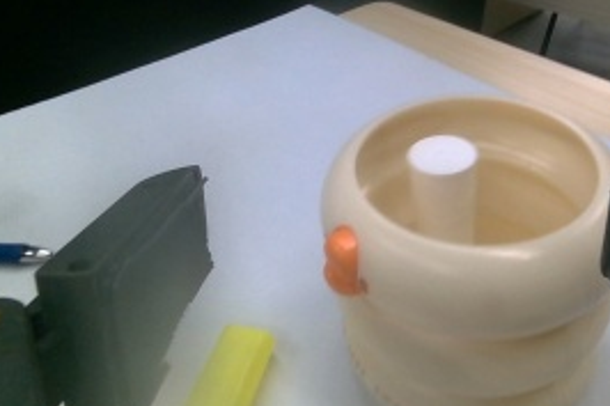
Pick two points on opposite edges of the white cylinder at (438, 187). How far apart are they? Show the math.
Actual size ≈ 2.3 cm
Opposite edges: (412, 186), (476, 190)
Size in the image = √((476 − 412)² + (190 − 186)²) = 64 px
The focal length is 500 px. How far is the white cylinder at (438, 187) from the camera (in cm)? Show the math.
Depth = focal length × actual size / size in the image = 500 × 2.3 / 64 = 18.0 cm
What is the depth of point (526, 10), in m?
2.047
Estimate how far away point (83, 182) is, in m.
0.339
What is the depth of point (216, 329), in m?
0.236
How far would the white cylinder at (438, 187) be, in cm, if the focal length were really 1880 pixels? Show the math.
Depth = focal length × actual size / size in the image = 1880 × 2.3 / 64 = 67.6 cm
